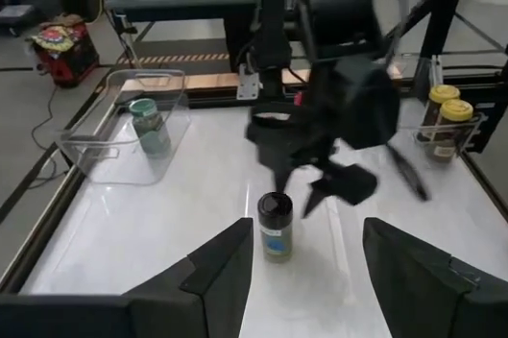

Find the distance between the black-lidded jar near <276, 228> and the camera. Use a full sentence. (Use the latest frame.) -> Along the camera's viewing axis, the black-lidded jar near <276, 228> is 380 mm out.
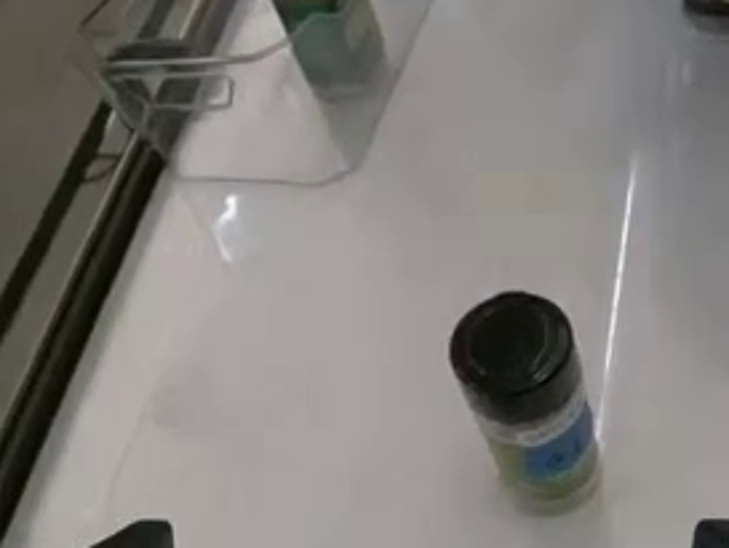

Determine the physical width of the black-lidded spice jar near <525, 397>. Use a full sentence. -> The black-lidded spice jar near <525, 397> has a width of 40 mm.
